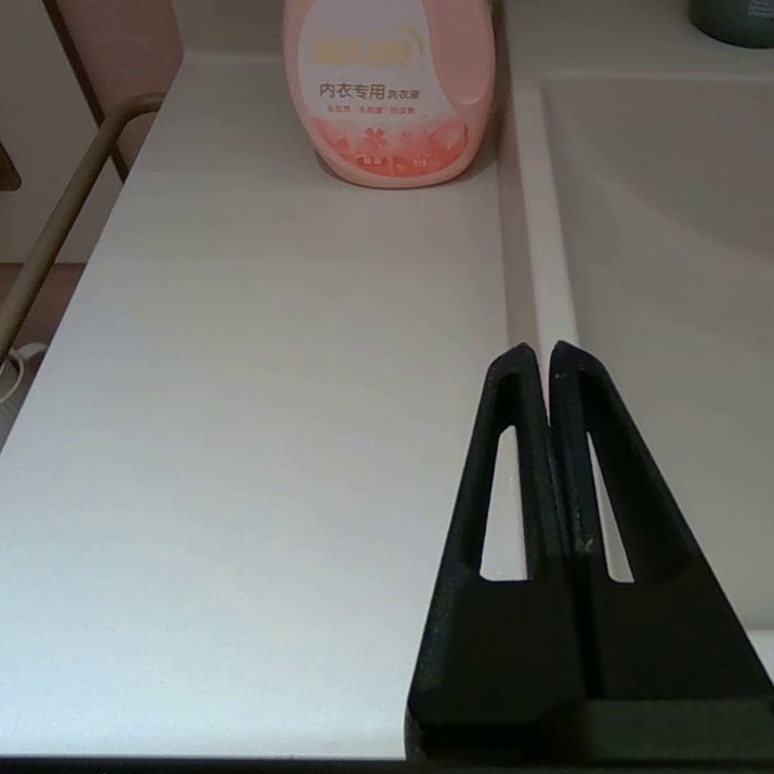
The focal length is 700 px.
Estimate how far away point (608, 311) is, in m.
0.428
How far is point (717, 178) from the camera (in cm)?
47.3
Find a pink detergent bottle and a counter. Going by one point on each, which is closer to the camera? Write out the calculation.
Pink detergent bottle: pixel (390, 91), depth ≈ 39.4 cm
Counter: pixel (221, 432), depth ≈ 34.1 cm
Depths: 34.1 < 39.4
Closer: counter
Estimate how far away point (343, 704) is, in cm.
26.6
